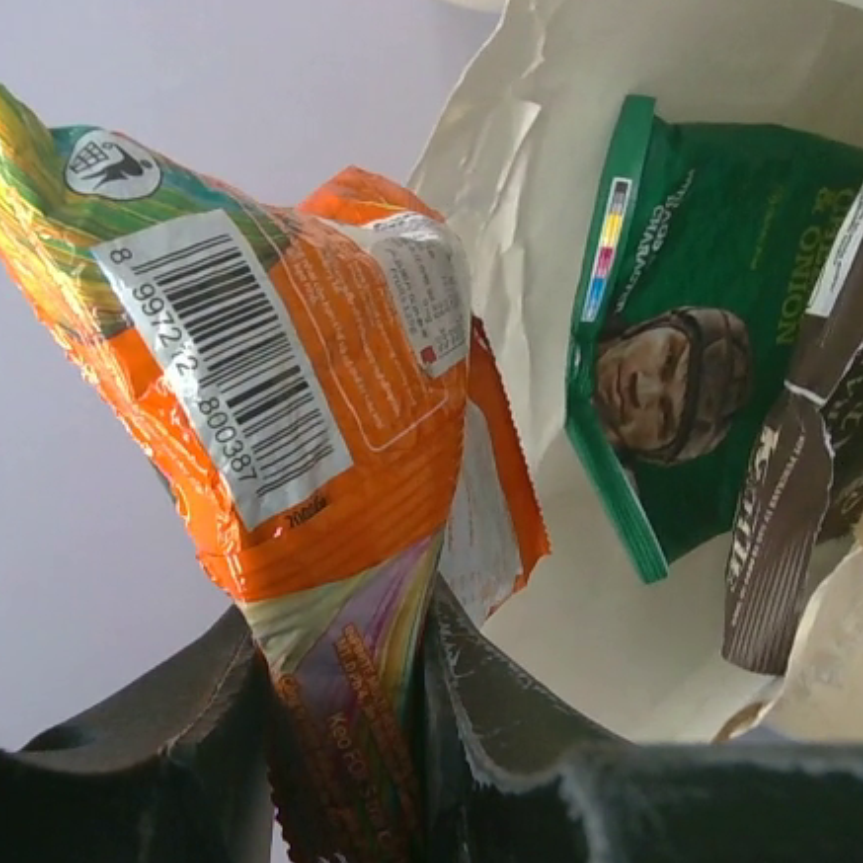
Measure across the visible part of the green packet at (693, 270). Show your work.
Actual size ≈ 16.8 cm
Opposite edges: (604, 504), (749, 126)
Apparent size = sqrt((749 - 604)^2 + (504 - 126)^2) = 405 px
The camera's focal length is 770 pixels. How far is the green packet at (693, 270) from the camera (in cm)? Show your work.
Depth = focal length * actual size / apparent size = 770 * 16.8 / 405 = 31.9 cm
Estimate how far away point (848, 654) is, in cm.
47.8
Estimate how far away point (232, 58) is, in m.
0.480
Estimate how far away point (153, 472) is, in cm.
52.6
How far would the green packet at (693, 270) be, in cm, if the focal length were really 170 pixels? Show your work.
Depth = focal length * actual size / apparent size = 170 * 16.8 / 405 = 7.1 cm
